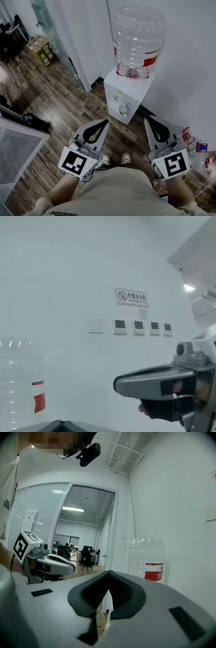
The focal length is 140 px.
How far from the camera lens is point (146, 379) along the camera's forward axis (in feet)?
0.565

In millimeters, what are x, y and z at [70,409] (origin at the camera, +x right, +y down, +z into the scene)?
(-169, 431, 590)

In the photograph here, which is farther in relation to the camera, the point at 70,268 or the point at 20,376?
the point at 70,268

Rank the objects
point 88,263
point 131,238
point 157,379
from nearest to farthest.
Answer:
point 157,379, point 88,263, point 131,238

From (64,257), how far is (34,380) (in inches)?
32.95

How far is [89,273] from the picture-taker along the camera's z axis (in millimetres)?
917

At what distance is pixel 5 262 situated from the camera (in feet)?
2.296

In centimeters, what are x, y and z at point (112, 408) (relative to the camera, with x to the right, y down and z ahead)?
(5.2, 46.0, 69.4)

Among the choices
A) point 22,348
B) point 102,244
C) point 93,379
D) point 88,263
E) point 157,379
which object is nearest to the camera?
point 157,379

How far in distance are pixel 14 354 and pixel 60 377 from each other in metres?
0.352

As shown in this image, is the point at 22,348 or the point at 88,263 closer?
the point at 22,348

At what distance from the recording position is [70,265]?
88.0cm

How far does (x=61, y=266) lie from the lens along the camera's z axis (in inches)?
33.55

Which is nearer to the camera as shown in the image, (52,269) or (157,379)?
(157,379)

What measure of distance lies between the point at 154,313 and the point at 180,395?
0.914 m

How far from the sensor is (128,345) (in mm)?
862

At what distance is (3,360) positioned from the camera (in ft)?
0.983

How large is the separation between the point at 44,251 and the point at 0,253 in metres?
0.303

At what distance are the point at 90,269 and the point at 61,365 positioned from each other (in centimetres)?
65.9

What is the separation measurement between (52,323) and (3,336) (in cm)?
27.5

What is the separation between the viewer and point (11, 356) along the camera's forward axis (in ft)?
1.044

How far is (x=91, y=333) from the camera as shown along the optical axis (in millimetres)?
780

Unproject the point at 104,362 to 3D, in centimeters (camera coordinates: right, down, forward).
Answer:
(-1.4, 21.4, 75.6)
